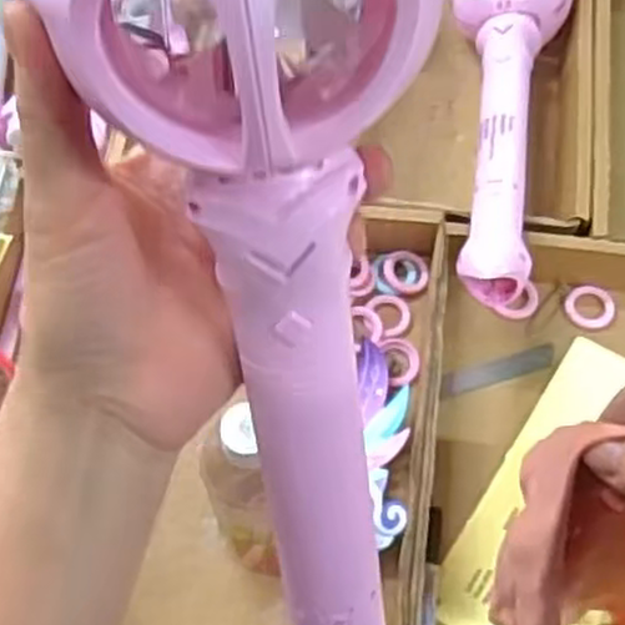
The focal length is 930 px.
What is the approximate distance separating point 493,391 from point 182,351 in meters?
0.455

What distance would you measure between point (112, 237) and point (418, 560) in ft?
1.336

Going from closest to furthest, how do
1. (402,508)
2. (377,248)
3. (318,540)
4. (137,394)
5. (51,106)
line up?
(51,106)
(137,394)
(318,540)
(402,508)
(377,248)

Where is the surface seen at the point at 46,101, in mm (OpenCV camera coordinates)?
(-68, -54, 234)

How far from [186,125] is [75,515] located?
130 mm

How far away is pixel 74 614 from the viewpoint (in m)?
0.288

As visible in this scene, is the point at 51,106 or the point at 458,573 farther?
the point at 458,573

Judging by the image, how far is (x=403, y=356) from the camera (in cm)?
71.1

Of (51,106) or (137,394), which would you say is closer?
(51,106)

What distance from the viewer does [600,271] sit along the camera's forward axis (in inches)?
29.42

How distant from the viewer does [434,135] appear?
2.685 feet

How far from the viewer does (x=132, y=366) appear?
27.1 centimetres

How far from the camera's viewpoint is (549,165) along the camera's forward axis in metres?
0.793

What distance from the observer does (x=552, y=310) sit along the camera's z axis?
2.402 feet

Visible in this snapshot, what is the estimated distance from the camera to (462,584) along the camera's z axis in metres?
0.636

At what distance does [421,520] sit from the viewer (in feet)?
2.006

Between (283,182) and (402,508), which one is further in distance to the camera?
(402,508)

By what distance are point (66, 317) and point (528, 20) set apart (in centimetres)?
61.2

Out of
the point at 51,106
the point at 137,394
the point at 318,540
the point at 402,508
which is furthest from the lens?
the point at 402,508

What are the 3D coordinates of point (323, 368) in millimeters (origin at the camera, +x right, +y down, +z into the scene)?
(3, 17, 286)

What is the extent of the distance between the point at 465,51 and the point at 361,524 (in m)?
0.612

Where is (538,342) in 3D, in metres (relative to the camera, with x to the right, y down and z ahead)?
(0.170, 0.022, 0.704)

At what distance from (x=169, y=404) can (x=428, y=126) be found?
1.943 ft
